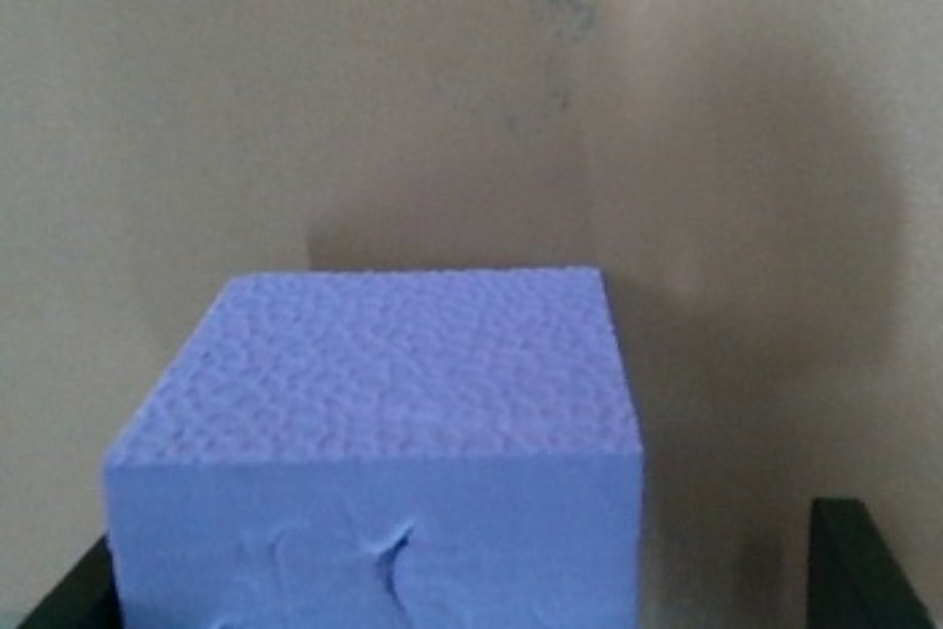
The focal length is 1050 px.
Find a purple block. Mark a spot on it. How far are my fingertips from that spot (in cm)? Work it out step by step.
Where the fingertips would meet: at (502, 558), depth: about 16.4 cm
Purple block: at (377, 477), depth: about 11.1 cm
Ahead = object depth - fingertip depth = 11.1 - 16.4 = -5.3 cm
Right of the fingertips: about -1.0 cm
Down from the fingertips: about -2.9 cm
Total distance = sqrt(ahead^2 + right^2 + down^2) = sqrt((-5.3)^2 + (-1.0)^2 + (-2.9)^2) = 6.1 cm
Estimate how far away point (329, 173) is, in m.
0.170
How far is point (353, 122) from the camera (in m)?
0.168
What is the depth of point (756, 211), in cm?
16.4
